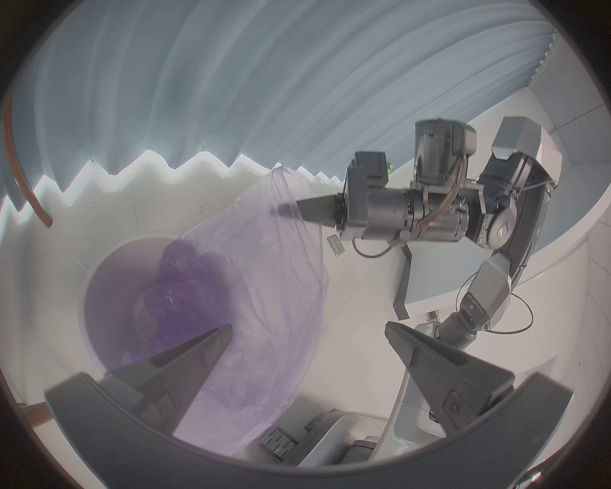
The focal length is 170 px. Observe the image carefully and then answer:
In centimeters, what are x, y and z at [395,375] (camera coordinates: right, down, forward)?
(58.6, 84.9, 81.3)

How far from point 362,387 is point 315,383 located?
316 mm

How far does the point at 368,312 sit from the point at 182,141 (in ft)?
3.711

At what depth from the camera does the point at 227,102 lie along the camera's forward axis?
1.292 ft

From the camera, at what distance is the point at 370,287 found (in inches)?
39.92

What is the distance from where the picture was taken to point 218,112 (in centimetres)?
40.1

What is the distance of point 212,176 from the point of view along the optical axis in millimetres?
561

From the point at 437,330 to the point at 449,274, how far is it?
1125mm

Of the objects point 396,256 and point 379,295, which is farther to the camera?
point 396,256

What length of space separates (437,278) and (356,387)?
1049 mm

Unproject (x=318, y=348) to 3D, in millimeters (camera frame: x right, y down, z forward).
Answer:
(50, 407, 584)

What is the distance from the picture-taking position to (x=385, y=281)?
1.191 metres

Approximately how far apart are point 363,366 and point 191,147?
116.4 cm

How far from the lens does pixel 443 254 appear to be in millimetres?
1392

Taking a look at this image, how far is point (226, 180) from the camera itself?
1.998ft

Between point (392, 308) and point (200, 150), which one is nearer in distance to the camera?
point (200, 150)

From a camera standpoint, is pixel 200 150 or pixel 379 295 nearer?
pixel 200 150

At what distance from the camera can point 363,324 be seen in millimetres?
811

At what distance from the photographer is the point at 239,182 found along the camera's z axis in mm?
653

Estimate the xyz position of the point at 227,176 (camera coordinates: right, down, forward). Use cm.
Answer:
(-32.7, -28.3, 61.8)

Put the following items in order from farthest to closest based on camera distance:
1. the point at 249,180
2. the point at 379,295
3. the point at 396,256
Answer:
1. the point at 396,256
2. the point at 379,295
3. the point at 249,180

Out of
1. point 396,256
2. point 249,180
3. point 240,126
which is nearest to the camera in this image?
point 240,126

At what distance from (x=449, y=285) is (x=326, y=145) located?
1232mm
